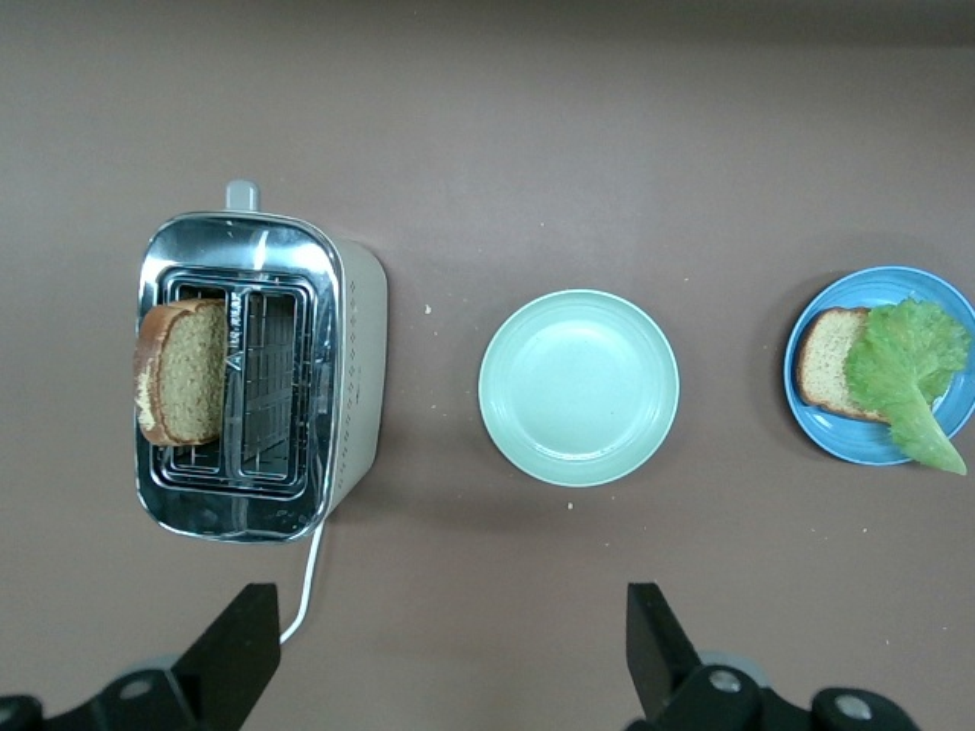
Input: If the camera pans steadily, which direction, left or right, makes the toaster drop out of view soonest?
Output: Right.
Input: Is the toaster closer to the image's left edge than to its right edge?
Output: Yes.
